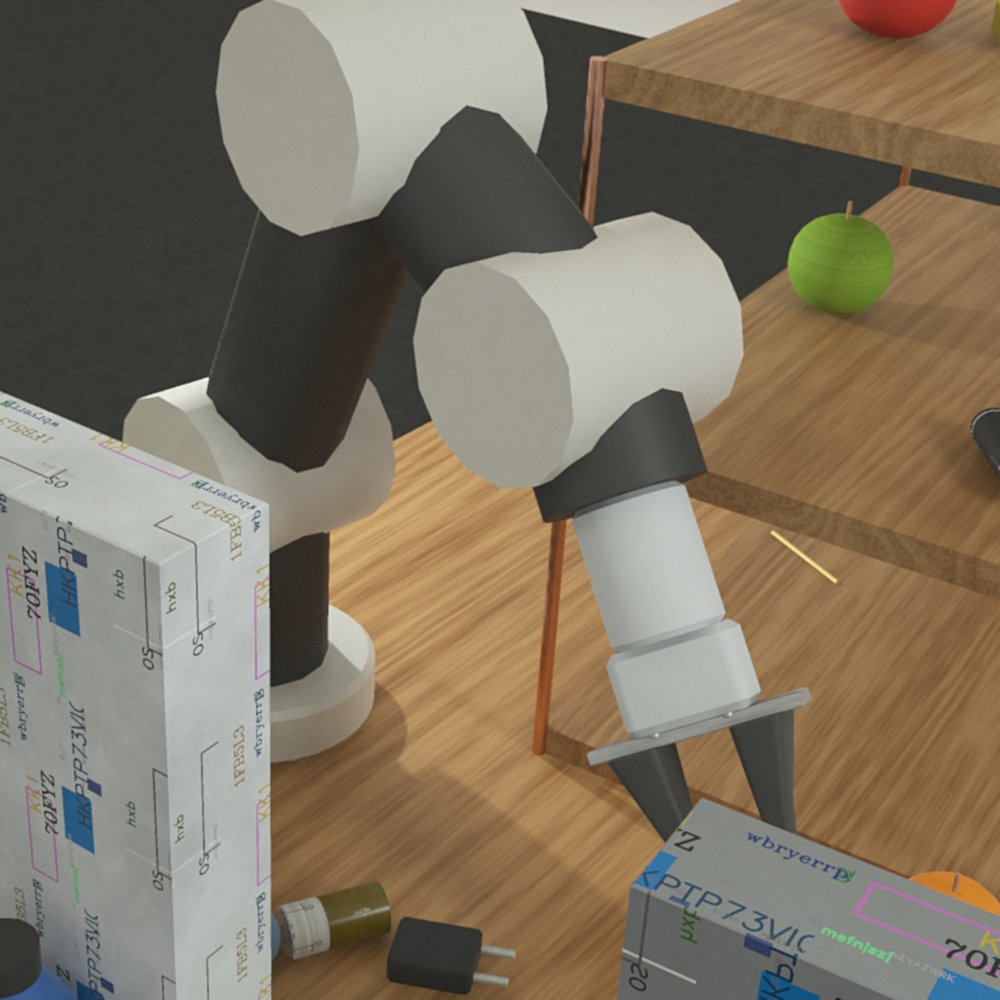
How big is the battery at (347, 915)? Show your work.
Actual span ≈ 5.3 cm
Edge pixels: (280, 934), (388, 904)
Apparent span = √((388 - 280)² + (934 - 904)²) = 112 px
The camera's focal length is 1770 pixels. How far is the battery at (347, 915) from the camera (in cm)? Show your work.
Distance = focal length × actual span / apparent span = 1770 × 5.3 / 112 = 83.8 cm
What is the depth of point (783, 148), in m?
4.845
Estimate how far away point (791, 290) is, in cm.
108.5
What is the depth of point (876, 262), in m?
1.025
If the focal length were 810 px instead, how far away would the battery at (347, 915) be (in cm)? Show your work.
Distance = focal length × actual span / apparent span = 810 × 5.3 / 112 = 38.3 cm
